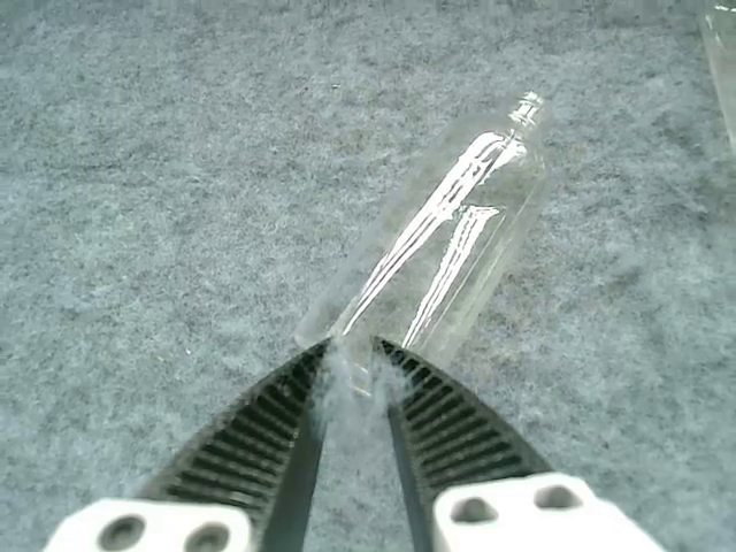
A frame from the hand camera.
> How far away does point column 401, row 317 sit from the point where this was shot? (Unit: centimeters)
About 17.3 centimeters.
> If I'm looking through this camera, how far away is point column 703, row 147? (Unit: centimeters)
About 18.8 centimeters.
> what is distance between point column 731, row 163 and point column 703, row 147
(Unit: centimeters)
About 1.1 centimeters.
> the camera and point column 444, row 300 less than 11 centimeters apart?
Nope.
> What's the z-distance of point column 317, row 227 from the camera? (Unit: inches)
About 7.5 inches.
